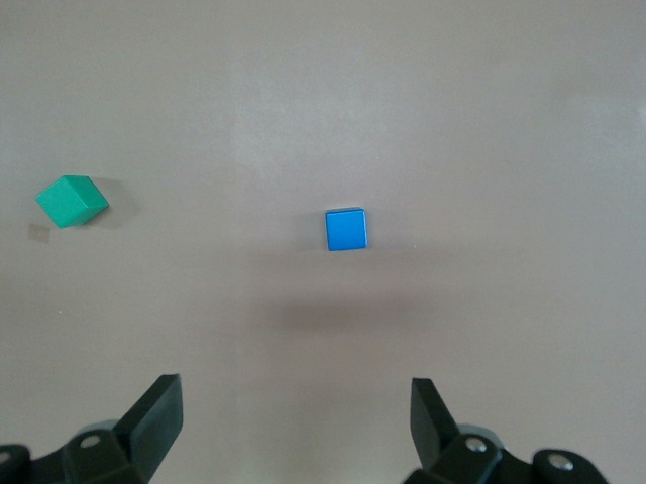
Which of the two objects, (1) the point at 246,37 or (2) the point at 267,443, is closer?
(1) the point at 246,37

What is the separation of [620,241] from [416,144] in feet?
1.06

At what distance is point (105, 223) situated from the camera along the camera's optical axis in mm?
541

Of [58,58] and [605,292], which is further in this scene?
[605,292]

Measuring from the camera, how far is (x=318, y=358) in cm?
57.4

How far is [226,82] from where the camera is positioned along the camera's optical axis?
0.51 m

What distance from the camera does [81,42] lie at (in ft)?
1.65

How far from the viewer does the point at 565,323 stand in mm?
566

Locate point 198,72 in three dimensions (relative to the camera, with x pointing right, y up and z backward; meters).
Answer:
(-0.167, 0.225, -0.508)

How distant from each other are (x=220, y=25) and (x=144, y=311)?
404mm

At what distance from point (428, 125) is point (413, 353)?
324 mm

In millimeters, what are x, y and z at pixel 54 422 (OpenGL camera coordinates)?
(-415, -274, -591)

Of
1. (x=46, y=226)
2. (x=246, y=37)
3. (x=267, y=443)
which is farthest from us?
(x=267, y=443)

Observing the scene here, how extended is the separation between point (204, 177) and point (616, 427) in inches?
28.19

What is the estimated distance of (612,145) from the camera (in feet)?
1.72

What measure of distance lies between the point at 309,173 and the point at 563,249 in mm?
373

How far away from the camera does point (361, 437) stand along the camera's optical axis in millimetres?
595

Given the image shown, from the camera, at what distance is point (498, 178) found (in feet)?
1.74

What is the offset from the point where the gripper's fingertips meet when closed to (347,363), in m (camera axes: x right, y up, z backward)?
(0.043, -0.117, -0.411)

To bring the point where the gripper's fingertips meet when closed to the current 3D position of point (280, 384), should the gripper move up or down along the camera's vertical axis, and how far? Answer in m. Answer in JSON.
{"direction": "down", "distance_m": 0.151}

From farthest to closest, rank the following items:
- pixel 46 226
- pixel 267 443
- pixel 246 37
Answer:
pixel 267 443 > pixel 46 226 > pixel 246 37

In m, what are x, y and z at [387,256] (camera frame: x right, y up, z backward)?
(0.086, -0.018, -0.549)

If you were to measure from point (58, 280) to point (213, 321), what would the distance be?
0.23 m

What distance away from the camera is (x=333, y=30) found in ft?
1.64

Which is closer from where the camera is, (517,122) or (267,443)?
(517,122)

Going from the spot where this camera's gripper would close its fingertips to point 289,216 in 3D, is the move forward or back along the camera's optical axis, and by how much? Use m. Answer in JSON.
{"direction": "forward", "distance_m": 0.376}

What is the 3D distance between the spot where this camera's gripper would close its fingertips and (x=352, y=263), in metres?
0.39
